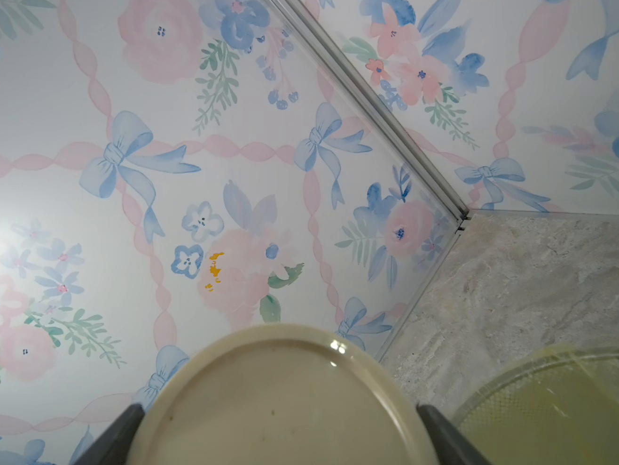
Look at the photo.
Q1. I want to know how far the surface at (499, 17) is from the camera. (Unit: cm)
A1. 43.2

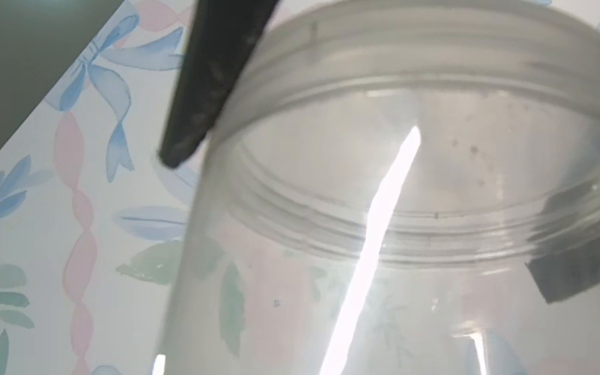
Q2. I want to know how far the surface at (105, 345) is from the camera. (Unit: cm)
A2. 61.8

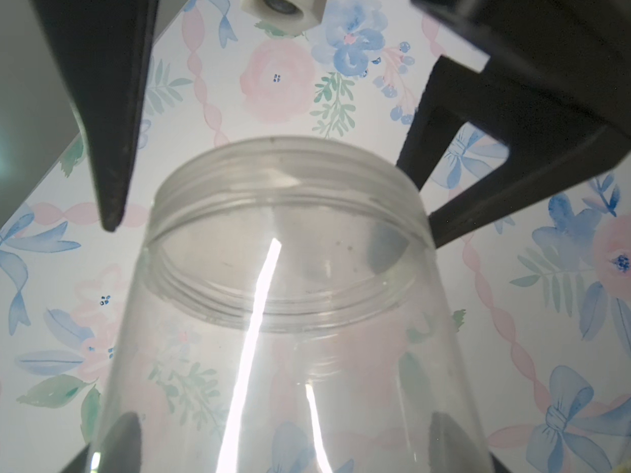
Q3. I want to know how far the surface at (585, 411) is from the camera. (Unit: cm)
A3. 52.3

